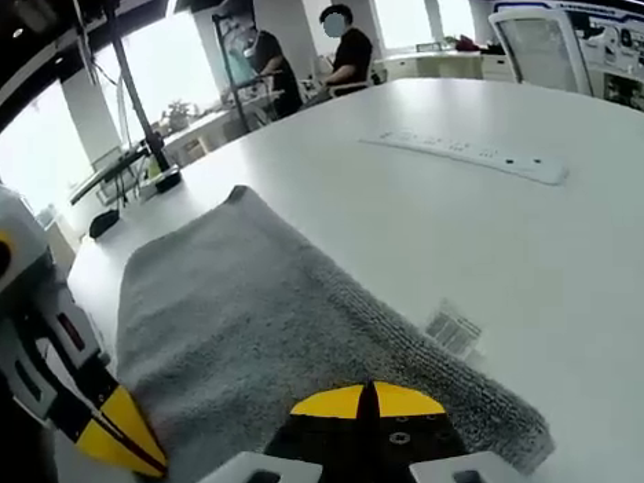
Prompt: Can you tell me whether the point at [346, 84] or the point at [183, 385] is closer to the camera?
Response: the point at [183, 385]

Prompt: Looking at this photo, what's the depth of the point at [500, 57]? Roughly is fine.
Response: 178 cm

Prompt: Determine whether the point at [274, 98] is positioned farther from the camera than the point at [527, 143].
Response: yes

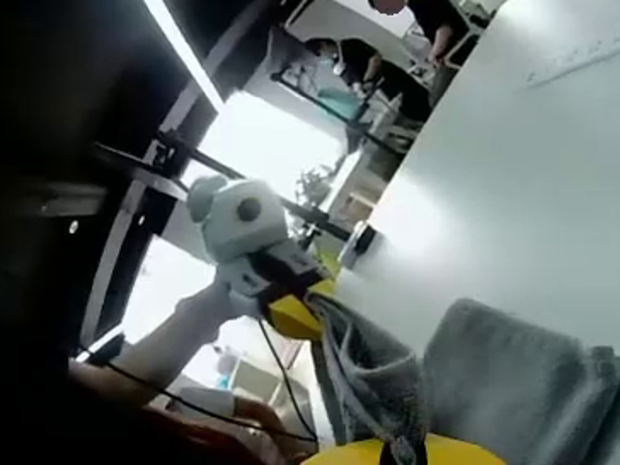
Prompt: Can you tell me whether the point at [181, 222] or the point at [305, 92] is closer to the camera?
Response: the point at [305, 92]

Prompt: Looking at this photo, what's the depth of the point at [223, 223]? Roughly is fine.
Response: 32 cm

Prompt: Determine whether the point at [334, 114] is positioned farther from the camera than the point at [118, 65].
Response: no

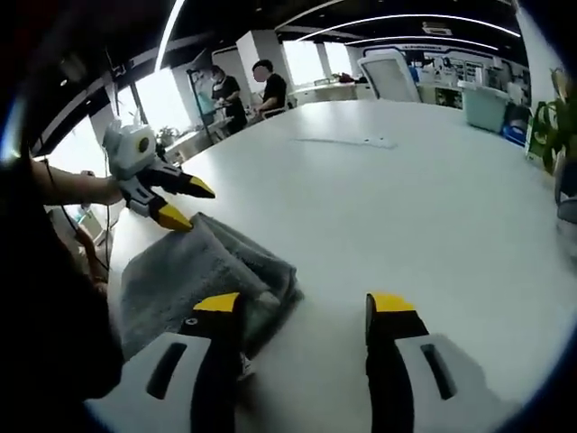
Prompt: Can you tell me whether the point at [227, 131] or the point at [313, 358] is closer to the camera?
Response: the point at [313, 358]

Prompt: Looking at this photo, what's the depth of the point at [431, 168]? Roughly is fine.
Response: 24 cm

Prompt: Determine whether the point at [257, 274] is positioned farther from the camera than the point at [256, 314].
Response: yes

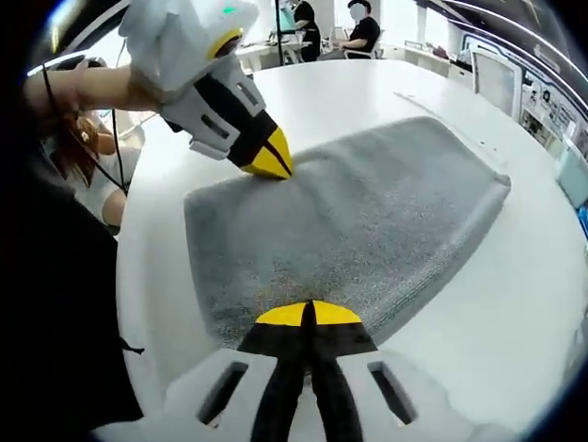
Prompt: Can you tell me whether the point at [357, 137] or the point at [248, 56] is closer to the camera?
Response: the point at [357, 137]

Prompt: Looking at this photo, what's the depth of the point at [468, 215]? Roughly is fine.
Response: 13 cm

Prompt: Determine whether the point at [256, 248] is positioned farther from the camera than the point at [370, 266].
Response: yes

